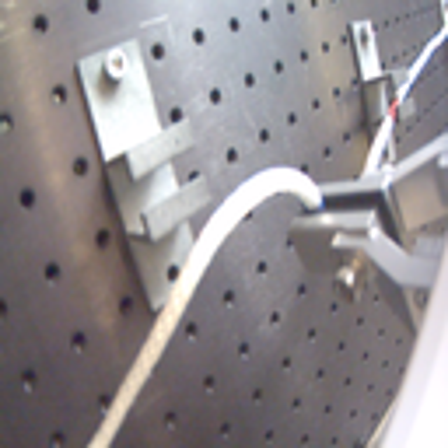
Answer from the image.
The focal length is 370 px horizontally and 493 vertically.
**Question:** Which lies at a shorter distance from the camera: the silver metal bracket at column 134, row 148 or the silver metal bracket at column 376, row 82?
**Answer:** I'd say the silver metal bracket at column 134, row 148.

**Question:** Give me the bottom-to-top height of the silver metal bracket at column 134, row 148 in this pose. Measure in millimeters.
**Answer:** It stands 28 millimeters high.

